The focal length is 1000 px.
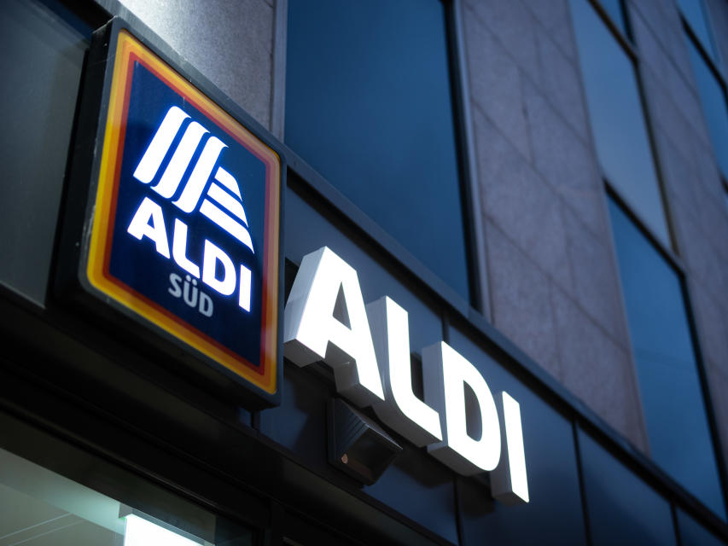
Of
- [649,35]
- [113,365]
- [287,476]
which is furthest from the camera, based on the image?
[649,35]

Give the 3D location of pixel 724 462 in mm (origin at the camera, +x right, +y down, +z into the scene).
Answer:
(4888, 2577, 13507)

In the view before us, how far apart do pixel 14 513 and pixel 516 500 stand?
4.03 meters

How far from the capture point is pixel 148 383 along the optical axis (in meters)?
4.86

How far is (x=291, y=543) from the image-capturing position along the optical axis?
5.95 metres

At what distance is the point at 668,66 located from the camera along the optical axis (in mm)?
18203

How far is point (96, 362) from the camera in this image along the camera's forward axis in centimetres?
469

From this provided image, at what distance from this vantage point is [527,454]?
8438 millimetres

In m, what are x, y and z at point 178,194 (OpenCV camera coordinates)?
(-0.97, -0.41, 5.23)

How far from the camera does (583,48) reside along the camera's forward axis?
14581mm

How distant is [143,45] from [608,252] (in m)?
8.28

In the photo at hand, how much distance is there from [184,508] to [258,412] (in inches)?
25.8

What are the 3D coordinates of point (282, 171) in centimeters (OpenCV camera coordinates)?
(-52, -64, 630)

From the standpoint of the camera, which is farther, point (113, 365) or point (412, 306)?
point (412, 306)

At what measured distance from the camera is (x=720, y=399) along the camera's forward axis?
14.4 meters

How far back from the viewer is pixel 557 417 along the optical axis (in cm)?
922

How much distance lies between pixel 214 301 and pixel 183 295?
236 millimetres

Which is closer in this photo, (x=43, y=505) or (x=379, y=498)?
(x=43, y=505)

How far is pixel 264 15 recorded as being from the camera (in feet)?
25.1

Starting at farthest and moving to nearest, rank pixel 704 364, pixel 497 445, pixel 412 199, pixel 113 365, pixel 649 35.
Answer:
pixel 649 35 → pixel 704 364 → pixel 412 199 → pixel 497 445 → pixel 113 365

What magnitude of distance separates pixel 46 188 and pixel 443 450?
3.48 meters

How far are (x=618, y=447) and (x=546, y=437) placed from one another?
1.58 metres
